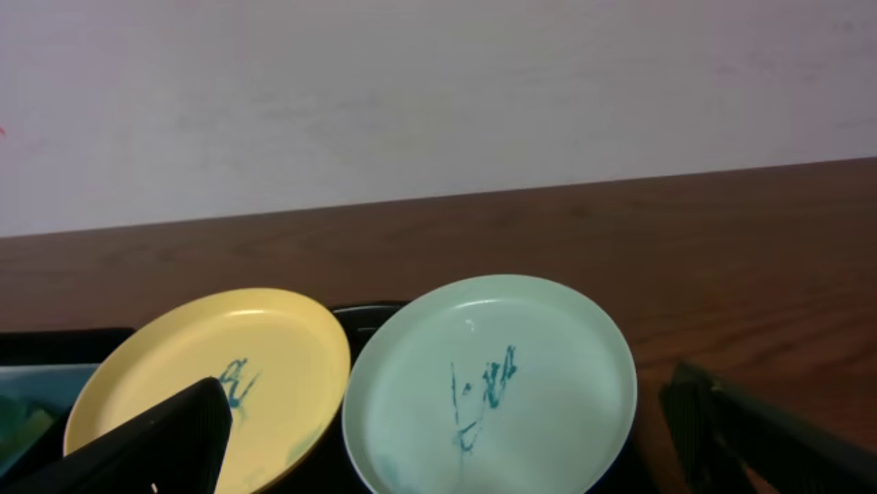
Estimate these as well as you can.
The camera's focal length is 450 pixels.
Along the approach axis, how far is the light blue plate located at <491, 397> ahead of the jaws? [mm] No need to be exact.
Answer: 143 mm
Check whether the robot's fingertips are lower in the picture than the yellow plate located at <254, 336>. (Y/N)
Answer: Y
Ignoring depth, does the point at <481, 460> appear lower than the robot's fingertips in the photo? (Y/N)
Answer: Y
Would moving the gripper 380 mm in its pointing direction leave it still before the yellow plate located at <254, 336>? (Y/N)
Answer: N
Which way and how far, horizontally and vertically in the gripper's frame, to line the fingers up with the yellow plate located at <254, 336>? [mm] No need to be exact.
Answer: left by 146 mm, down by 143 mm
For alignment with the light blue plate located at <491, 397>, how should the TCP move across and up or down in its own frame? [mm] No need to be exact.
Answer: right by 35 mm, down by 132 mm
